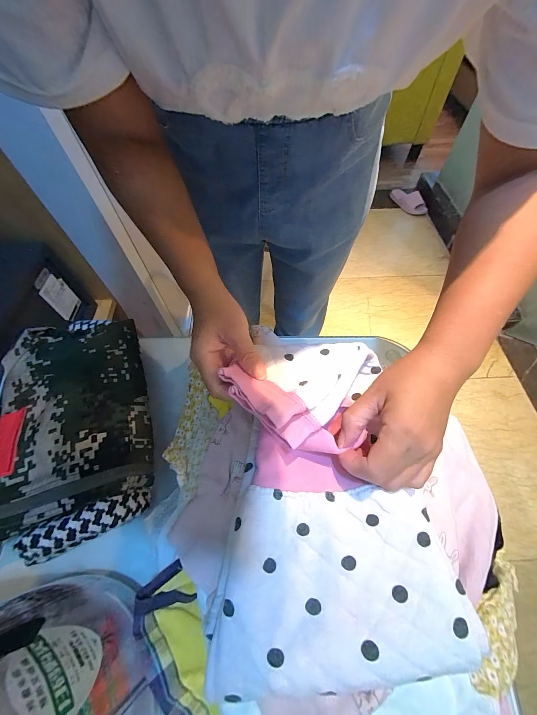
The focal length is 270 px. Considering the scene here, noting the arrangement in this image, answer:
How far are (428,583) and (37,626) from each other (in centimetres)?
25.5

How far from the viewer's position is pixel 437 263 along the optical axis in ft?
4.290

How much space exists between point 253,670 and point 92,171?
28.88 inches

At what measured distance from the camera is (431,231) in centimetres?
144.9

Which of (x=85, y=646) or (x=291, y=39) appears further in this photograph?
(x=85, y=646)

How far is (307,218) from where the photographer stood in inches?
16.07

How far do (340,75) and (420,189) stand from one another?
1.773 m

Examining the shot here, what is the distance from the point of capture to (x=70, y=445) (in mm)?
301

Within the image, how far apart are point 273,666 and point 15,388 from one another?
0.406 meters

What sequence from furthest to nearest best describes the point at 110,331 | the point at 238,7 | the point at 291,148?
1. the point at 110,331
2. the point at 291,148
3. the point at 238,7

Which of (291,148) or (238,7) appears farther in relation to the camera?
(291,148)

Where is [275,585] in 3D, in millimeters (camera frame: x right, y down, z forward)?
(6, 163, 195)

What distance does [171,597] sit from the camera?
254 mm

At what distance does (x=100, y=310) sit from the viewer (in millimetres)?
743

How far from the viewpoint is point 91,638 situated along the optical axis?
0.203 m

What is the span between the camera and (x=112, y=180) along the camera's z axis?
291mm

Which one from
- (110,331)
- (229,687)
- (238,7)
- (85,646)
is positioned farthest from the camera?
(110,331)

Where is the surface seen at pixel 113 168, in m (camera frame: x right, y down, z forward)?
(-0.159, -0.195, 0.280)

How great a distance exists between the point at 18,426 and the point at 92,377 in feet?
0.306

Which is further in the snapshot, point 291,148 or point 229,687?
point 291,148

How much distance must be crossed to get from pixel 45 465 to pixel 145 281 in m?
0.554

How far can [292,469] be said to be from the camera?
0.240m

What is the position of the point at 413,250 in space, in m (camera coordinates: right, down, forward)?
(0.775, -0.574, 1.405)
